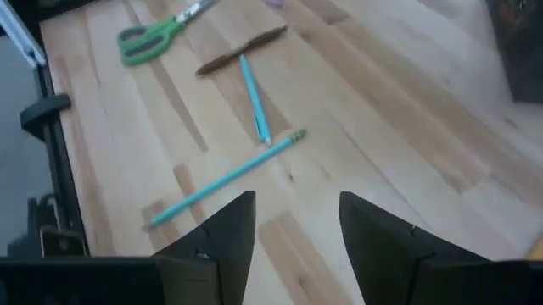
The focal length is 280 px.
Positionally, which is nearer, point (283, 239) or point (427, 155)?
point (283, 239)

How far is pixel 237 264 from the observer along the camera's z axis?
0.245 ft

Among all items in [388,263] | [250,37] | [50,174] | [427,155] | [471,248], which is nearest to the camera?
[388,263]

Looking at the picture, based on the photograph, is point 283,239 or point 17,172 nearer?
point 283,239

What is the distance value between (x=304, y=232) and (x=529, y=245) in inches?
7.27

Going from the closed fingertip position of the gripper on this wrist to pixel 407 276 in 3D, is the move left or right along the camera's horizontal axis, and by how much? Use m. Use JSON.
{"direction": "right", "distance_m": 0.020}

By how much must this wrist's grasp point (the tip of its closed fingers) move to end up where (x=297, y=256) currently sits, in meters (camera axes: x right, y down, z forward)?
(0.011, 0.070, 0.129)

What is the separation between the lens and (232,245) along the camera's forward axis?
0.068 meters

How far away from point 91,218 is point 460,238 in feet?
1.127

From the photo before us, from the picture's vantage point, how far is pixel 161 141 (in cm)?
31.0

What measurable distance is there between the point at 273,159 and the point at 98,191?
0.611 feet

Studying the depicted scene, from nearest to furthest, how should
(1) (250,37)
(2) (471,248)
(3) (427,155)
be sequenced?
(2) (471,248) < (3) (427,155) < (1) (250,37)

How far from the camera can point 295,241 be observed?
244mm

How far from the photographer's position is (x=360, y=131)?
0.293 metres

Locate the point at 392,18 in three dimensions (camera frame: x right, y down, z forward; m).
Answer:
(0.165, -0.188, 0.376)

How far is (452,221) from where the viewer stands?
240mm

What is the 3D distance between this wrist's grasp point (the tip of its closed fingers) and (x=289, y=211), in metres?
0.153

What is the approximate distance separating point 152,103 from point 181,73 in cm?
5.7

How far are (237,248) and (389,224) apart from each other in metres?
0.042

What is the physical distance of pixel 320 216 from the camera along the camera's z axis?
0.830ft

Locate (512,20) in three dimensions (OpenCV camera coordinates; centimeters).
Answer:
(29.0, -16.2, 33.0)

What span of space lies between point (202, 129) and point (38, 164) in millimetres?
192

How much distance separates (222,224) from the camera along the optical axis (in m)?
0.075

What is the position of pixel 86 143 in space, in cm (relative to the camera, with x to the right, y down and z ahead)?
(-21.6, -1.3, 31.9)

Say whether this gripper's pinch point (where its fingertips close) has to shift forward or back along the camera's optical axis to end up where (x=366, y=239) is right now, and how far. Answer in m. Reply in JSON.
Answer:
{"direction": "back", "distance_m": 0.027}

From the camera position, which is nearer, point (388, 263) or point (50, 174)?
point (388, 263)

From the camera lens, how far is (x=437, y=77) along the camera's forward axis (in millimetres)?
319
